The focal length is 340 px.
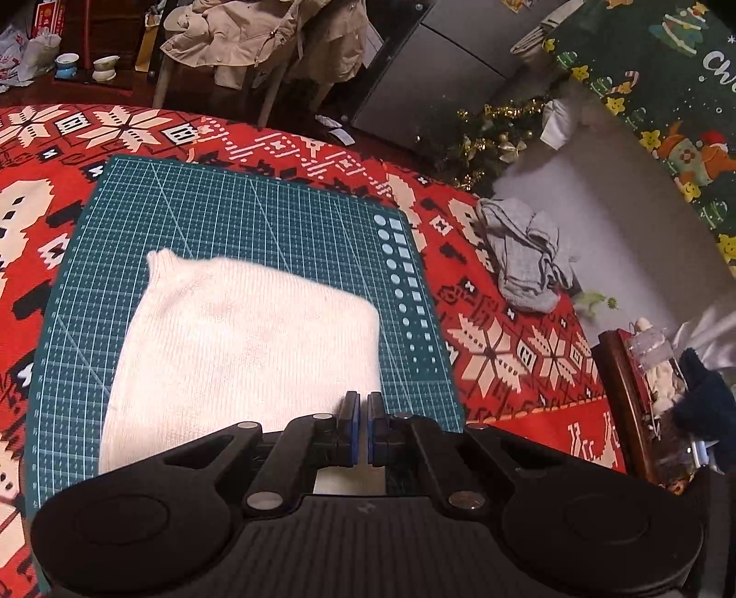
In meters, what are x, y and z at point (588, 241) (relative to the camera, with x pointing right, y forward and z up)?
(0.758, 0.972, 0.273)

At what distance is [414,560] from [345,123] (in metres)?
1.661

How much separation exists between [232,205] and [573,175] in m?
1.245

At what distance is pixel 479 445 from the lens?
0.273 feet

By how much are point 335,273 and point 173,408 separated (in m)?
0.172

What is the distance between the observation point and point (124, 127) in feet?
0.763

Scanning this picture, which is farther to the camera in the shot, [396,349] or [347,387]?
[396,349]

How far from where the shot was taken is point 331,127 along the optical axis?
1.340 meters

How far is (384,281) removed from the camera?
11.45 inches

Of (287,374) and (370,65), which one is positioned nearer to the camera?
(287,374)

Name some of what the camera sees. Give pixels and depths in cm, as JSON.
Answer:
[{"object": "green cutting mat", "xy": [258, 211], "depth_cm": 26.2}, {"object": "white knit garment", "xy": [239, 340], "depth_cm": 15.5}]

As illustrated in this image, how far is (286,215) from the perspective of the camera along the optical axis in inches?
10.80

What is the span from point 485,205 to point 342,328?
312 mm

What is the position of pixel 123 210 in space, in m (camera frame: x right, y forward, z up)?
(-0.181, 0.197, 0.082)

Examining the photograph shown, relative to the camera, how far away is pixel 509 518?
5.3 centimetres

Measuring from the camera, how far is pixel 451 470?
7.0cm

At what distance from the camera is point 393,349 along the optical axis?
260 millimetres

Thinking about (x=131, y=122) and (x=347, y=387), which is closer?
(x=347, y=387)
